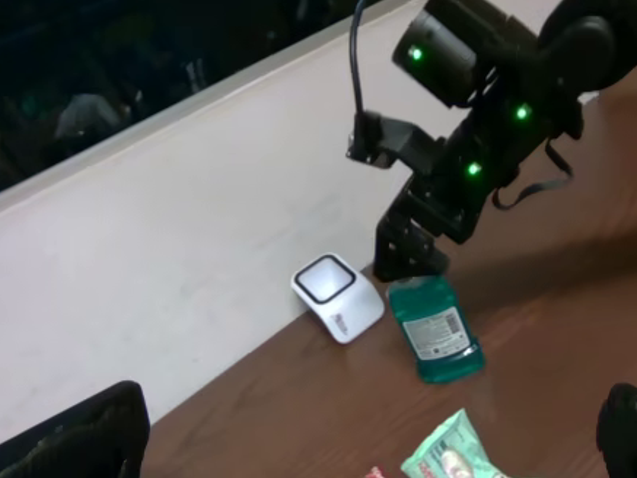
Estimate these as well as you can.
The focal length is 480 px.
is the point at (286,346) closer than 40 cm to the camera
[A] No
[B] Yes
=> A
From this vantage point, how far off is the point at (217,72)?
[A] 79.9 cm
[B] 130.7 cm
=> A
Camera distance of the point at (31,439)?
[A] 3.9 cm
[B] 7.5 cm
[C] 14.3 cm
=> B
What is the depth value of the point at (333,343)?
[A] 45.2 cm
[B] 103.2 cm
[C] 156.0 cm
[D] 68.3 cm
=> D
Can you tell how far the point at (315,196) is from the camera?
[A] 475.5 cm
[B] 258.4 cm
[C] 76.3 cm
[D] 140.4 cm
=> C
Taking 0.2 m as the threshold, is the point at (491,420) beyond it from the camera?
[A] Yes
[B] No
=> A
